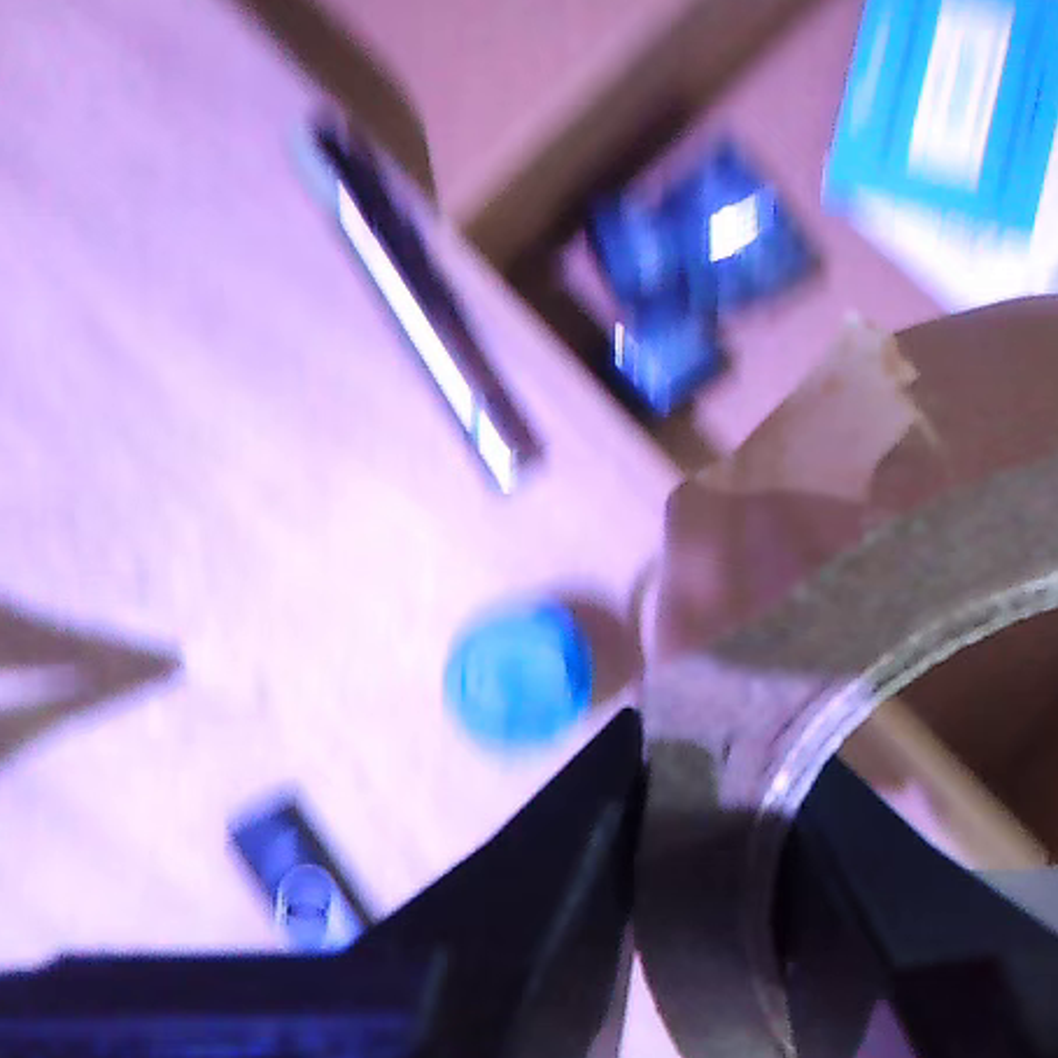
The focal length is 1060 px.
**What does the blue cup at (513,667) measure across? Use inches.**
That'd be about 1.4 inches.

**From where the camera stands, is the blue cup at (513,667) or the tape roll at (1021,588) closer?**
The tape roll is closest.

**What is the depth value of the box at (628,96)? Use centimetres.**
The box at (628,96) sits about 26.7 centimetres away.

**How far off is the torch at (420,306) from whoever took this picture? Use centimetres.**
The camera is 29.7 centimetres from the torch at (420,306).

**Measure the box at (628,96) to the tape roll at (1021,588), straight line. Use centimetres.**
21.2 centimetres or so.

